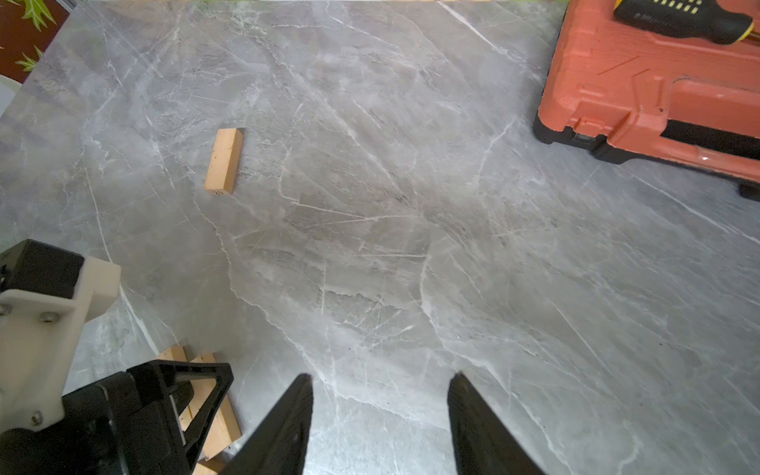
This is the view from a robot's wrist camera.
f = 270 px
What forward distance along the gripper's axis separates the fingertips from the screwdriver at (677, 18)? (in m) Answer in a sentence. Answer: The axial distance from the jaws to the screwdriver at (677, 18) is 0.206 m.
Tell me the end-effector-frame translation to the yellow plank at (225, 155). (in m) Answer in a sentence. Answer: The TCP reaches the yellow plank at (225, 155) after a tool-frame translation of 0.176 m to the left, 0.029 m up and 0.245 m forward.
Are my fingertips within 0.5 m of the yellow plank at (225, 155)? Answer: Yes
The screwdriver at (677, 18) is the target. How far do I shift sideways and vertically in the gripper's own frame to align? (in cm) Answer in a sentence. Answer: The alignment correction needed for the screwdriver at (677, 18) in the gripper frame is 24.1 cm to the right and 13.9 cm up.
